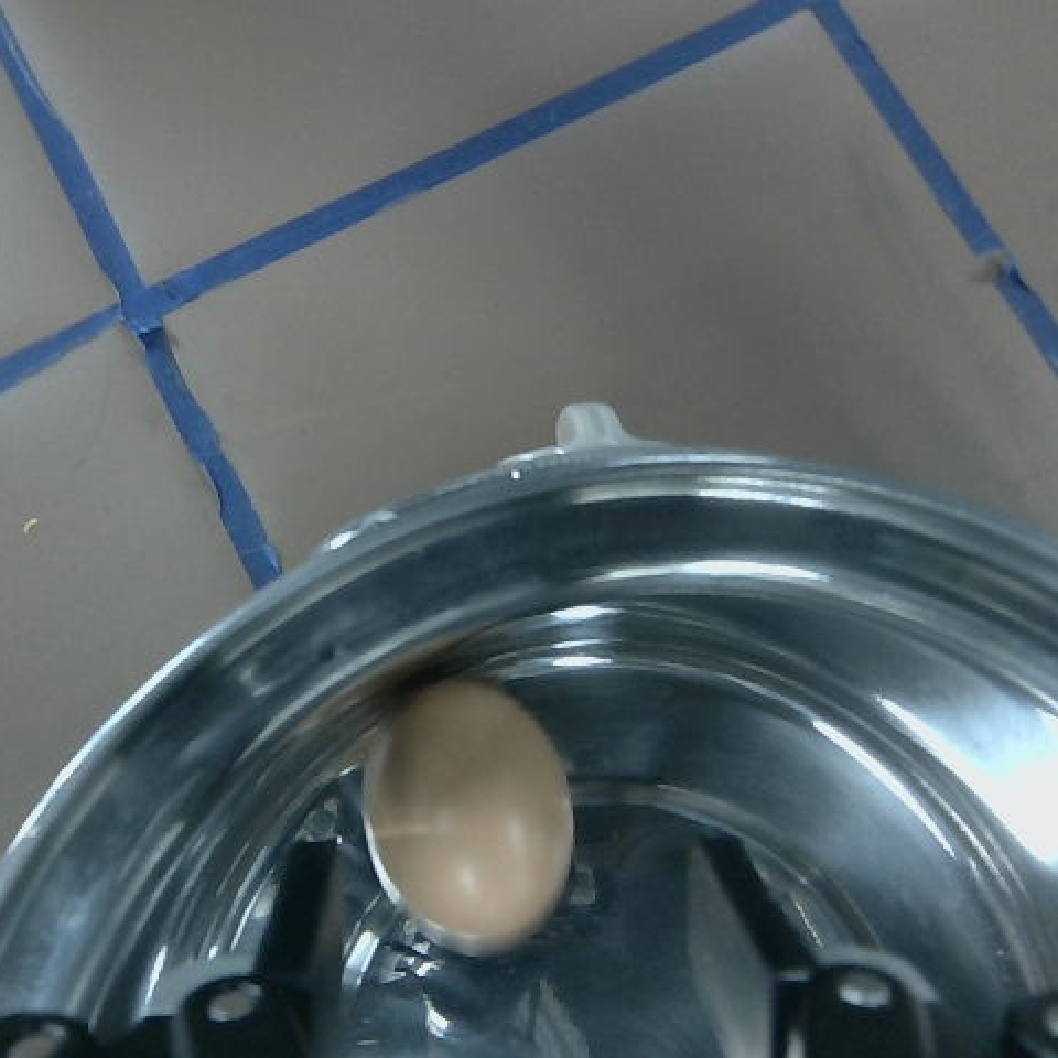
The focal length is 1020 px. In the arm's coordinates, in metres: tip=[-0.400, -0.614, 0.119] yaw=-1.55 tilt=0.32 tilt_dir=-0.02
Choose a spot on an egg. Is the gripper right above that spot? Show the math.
Egg: pixel (468, 816)
Going straight down, the gripper lands at: (494, 869)
Offset right in the image ≈ -0.006 m
Offset up in the image ≈ 0.010 m
Image right, in the arm's axes = (cos(yaw), sin(yaw)) = (cos(-1.55), sin(-1.55)) = (0.021, -1.000)
Image up, in the arm's axes = (-sin(yaw), cos(yaw)) = (1.000, 0.021)
Move = offset right * image right + offset up * image up = -0.006 * (0.021, -1.000) + 0.010 * (1.000, 0.021) = (0.010, 0.006) m
Goal = tip + move = (-0.400, -0.614) + (0.010, 0.006) = (-0.390, -0.608) m
Length of the move = sqrt(0.010^2 + 0.006^2) = 0.012 m
Lined up (within 0.02 m)? 0.012 < 0.02, so yes
